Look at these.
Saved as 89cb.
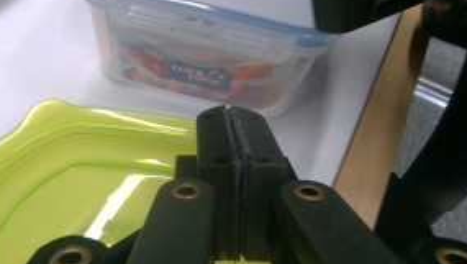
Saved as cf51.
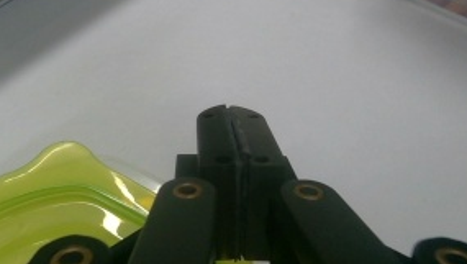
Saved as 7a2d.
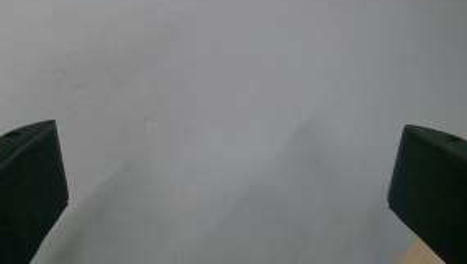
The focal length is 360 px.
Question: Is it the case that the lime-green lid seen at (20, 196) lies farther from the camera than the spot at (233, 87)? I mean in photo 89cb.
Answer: no

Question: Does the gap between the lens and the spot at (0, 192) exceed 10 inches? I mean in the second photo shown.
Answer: no

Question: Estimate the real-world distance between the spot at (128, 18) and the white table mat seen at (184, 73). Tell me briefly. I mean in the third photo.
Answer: About 1.4 inches apart.

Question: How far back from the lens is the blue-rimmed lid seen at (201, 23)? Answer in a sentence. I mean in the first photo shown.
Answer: The depth is 6.0 inches.

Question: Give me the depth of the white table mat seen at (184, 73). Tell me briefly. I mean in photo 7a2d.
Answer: Looks like 5.5 inches.

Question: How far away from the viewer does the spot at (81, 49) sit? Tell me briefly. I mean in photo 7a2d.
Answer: Roughly 5.4 inches from the viewpoint.

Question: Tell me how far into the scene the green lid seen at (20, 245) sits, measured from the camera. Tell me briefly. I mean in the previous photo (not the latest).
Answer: Estimated at 5.2 inches.

